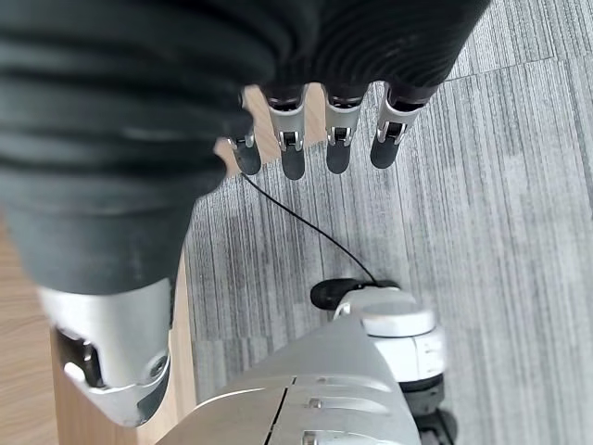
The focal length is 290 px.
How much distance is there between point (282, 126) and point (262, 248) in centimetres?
53.2

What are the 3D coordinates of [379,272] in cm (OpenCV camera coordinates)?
(19.5, 7.1, 59.3)

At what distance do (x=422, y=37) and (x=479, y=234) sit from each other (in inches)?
23.26

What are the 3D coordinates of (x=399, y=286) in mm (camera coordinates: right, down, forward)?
(231, 97, 581)

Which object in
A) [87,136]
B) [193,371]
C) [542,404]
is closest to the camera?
[87,136]

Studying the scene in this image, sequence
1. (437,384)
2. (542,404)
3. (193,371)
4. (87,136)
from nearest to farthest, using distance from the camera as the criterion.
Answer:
(87,136)
(437,384)
(542,404)
(193,371)

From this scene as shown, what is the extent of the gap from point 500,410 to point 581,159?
1.540ft

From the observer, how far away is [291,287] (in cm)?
64.1

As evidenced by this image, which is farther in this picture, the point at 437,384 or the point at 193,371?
the point at 193,371

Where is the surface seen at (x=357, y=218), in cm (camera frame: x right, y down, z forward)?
(15.5, -3.9, 61.0)

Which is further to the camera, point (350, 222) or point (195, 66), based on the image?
point (350, 222)

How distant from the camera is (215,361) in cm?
68.1

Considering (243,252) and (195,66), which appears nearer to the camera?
(195,66)

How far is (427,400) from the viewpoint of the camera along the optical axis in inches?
10.77

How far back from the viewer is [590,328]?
1.626 feet

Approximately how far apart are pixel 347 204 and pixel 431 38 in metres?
0.559

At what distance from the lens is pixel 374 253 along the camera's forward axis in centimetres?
59.8

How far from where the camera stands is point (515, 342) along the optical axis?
1.720 ft

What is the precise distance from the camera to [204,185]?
0.220ft

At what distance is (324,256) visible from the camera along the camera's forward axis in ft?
2.049

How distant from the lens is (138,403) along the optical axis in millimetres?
94

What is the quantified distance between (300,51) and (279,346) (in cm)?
64.2

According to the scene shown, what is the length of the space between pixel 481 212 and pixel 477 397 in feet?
1.111
